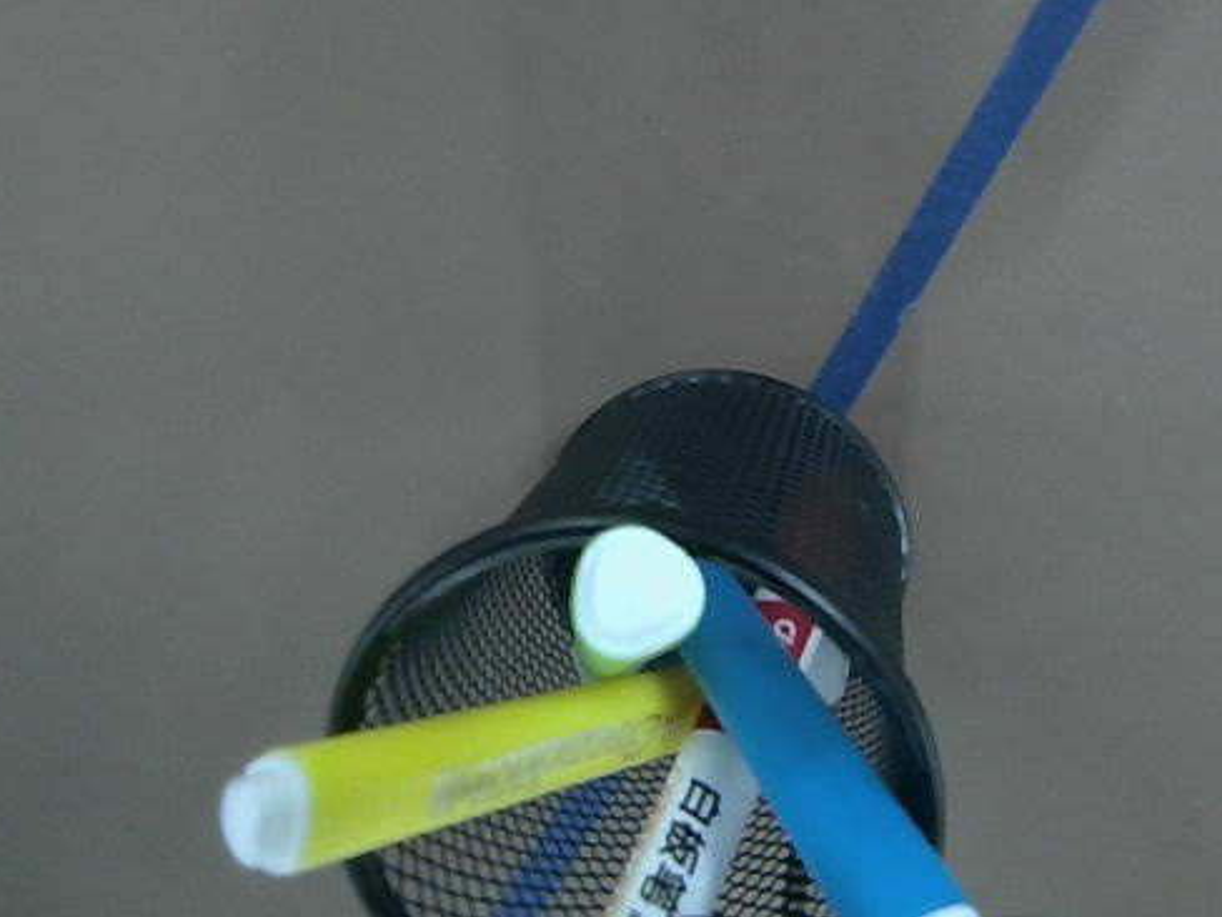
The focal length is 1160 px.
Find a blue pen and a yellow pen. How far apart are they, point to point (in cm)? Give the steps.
Blue pen: at (897, 900), depth ≈ 13.7 cm
Yellow pen: at (314, 805), depth ≈ 14.4 cm
Gap across the image ≈ 7.3 cm
Depth gap = 14.4 − 13.7 = 0.7 cm
Total distance = √(gap across the image² + depth gap²) = √(7.3² + 0.7²) = 7.3 cm
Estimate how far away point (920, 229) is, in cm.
23.5
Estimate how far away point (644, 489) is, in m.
0.18
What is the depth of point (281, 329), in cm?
25.5
